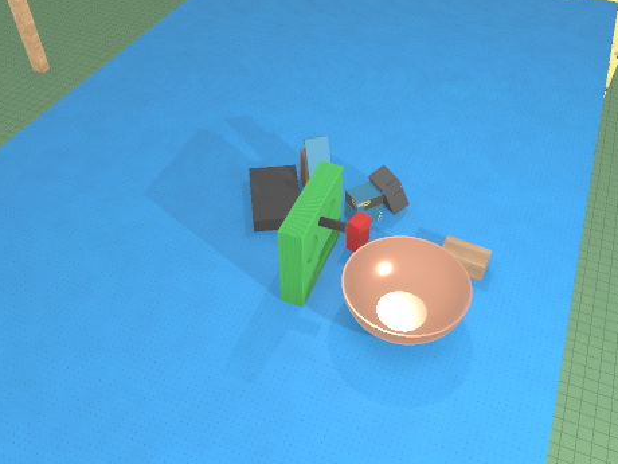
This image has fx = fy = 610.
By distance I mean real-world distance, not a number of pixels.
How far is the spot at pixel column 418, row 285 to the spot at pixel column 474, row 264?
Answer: 10 cm
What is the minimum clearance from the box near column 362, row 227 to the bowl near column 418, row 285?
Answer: 4 cm
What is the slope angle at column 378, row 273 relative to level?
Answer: 45°
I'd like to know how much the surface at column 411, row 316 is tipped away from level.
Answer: 0°
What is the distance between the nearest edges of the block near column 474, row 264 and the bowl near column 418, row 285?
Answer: 3 cm
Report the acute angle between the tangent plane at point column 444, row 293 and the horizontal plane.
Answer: 45°
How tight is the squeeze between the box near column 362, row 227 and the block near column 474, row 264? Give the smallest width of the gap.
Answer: 12 cm
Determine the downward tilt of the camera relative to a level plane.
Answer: 46°
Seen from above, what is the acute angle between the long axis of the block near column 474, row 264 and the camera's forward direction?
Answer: 62°
